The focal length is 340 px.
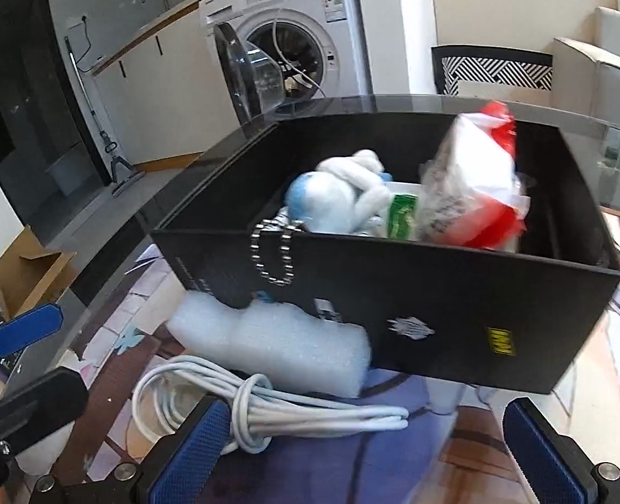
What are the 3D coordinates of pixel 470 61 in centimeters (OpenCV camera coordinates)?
(65.0, -88.7, 118.3)

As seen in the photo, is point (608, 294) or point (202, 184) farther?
point (202, 184)

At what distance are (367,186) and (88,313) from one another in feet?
0.85

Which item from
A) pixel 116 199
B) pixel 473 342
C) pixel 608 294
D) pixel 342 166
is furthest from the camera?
pixel 116 199

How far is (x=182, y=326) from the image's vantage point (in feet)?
0.48

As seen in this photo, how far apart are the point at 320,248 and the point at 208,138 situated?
68.83 inches

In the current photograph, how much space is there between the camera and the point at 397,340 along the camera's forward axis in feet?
0.39

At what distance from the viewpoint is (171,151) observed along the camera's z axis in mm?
1836

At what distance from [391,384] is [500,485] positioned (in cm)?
6.5

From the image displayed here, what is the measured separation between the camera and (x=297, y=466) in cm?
11.5

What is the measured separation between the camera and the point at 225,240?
0.12m

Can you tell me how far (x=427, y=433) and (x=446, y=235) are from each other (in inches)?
3.12

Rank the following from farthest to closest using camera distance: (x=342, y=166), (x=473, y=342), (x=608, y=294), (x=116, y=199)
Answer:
(x=116, y=199) → (x=342, y=166) → (x=473, y=342) → (x=608, y=294)

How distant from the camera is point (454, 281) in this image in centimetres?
8.9

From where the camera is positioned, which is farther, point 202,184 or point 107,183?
point 107,183

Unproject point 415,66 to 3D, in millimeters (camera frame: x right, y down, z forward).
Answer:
(328, -664, 996)

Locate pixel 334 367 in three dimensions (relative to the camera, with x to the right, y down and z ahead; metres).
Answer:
(0.008, 0.040, 0.110)

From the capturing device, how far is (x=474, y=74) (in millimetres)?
1220

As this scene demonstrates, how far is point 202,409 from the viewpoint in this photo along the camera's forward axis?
0.09 meters

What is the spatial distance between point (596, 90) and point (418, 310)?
820 mm

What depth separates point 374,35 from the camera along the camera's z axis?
90.0 centimetres

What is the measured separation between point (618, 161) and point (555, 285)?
0.37m

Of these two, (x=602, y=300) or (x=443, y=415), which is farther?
(x=443, y=415)
